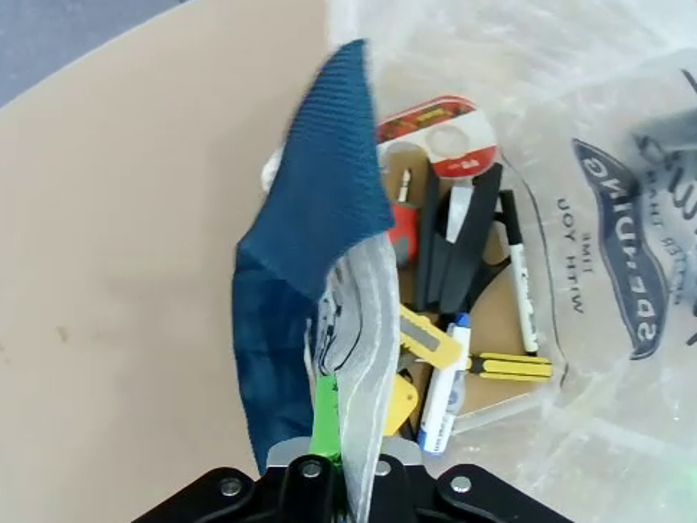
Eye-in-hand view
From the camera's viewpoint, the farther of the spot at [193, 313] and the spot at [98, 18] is the spot at [98, 18].
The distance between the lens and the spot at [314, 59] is 39 cm.
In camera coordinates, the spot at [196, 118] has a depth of 37 cm.
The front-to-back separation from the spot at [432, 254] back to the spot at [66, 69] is 6 cm.
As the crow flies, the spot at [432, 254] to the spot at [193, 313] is 18 cm.
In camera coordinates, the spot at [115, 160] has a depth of 36 cm.
